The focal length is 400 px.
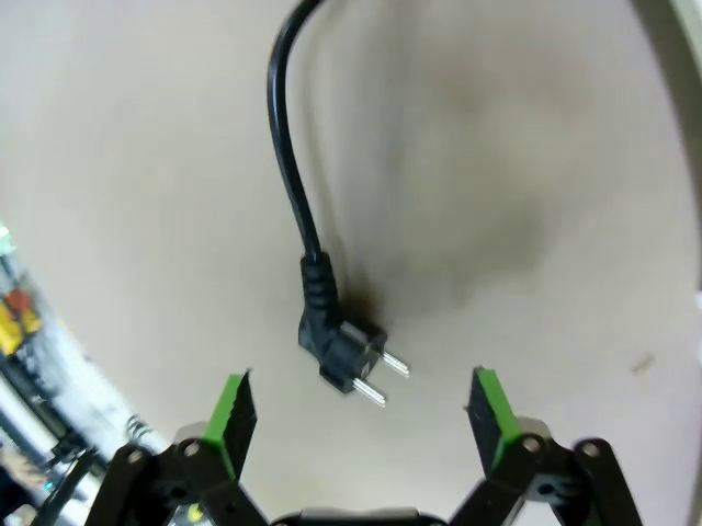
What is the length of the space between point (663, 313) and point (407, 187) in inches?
6.00

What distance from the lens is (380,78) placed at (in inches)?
5.74

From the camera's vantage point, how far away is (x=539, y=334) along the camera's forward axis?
0.602ft

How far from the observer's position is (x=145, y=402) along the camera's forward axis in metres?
0.275

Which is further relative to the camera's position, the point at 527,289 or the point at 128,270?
the point at 128,270

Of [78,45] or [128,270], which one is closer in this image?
[78,45]

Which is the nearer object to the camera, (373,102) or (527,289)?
(373,102)

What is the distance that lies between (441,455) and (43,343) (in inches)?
25.80

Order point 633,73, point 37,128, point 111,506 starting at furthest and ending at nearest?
point 37,128
point 633,73
point 111,506

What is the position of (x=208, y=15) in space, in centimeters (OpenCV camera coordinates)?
(-6.4, -11.4, 14.3)

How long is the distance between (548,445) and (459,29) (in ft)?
0.481

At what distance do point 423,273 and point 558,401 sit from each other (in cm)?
11.6

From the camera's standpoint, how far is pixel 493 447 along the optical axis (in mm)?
100

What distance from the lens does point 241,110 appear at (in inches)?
6.37

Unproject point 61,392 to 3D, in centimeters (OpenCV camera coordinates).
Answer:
(-55.1, 23.1, 58.8)

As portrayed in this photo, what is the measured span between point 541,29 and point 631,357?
17.4 centimetres

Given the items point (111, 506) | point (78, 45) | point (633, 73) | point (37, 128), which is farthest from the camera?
point (37, 128)

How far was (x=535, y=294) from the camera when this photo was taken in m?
0.174

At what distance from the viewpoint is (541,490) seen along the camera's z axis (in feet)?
0.282

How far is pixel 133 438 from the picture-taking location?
1.716 feet

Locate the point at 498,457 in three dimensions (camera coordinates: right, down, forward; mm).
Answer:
(39, 50, 94)

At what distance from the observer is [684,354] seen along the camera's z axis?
0.170 metres

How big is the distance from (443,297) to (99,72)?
215 mm
